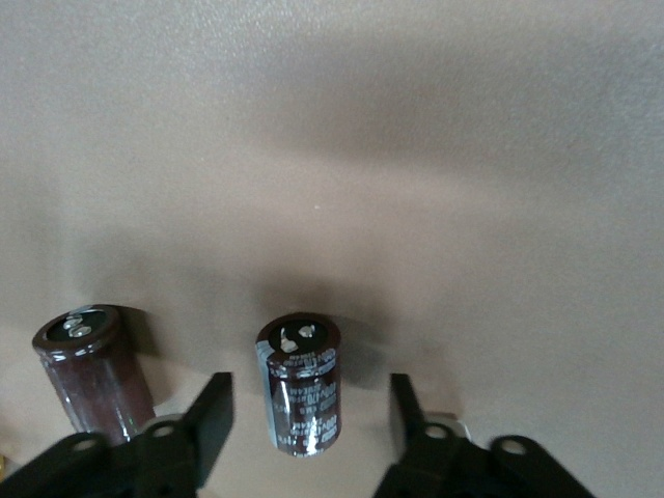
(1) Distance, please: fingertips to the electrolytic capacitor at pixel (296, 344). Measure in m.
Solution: Around 0.037 m, I'd say.
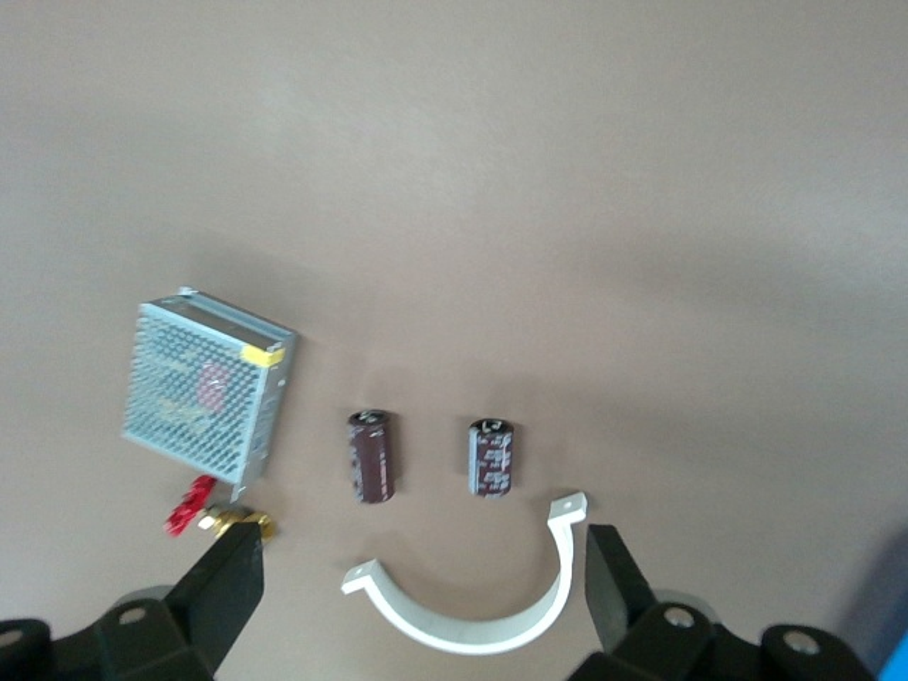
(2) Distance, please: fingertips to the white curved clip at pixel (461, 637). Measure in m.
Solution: Around 0.303 m, I'd say.
